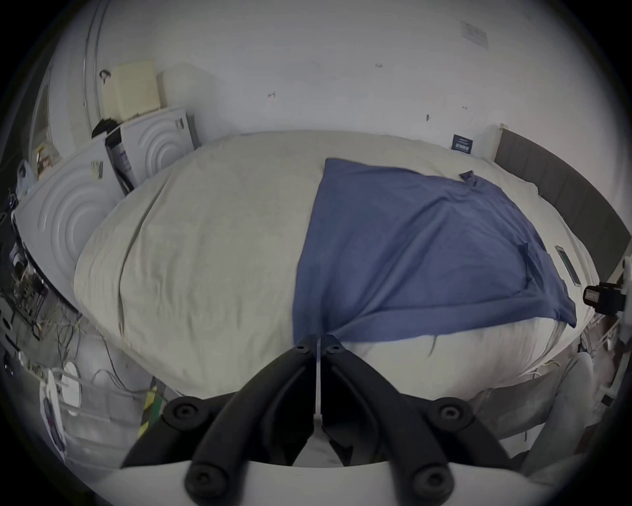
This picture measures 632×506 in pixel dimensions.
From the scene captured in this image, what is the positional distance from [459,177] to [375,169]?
353 mm

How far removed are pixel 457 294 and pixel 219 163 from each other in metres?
0.731

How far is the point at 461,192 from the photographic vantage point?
385mm

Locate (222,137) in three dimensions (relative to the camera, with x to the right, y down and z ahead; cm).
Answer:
(-68.3, -84.3, 107.5)

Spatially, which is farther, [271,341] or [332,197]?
[332,197]

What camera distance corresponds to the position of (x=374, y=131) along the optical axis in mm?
976

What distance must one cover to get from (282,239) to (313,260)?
6.5cm

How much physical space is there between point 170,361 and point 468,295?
1.325ft

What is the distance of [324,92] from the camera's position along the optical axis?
841mm

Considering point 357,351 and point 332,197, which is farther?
point 332,197

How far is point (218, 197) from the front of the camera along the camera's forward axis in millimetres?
379

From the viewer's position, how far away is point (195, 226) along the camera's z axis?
0.310 meters

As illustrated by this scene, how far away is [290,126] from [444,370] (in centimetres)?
131.5

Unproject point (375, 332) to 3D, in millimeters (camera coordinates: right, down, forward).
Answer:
(63, 85, 183)

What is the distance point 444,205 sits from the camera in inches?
13.30

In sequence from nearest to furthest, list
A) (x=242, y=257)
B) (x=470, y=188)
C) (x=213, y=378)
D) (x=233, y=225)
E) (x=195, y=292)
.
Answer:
(x=213, y=378)
(x=195, y=292)
(x=242, y=257)
(x=233, y=225)
(x=470, y=188)

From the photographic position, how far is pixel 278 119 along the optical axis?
985mm

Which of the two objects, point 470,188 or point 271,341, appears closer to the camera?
point 271,341

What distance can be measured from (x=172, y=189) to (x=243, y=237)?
1.302ft

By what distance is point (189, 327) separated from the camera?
189 mm

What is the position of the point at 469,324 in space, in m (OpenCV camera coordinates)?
(0.197, 0.091, 0.177)

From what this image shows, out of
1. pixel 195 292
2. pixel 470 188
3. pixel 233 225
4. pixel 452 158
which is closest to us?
pixel 195 292

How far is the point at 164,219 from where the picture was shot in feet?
1.095
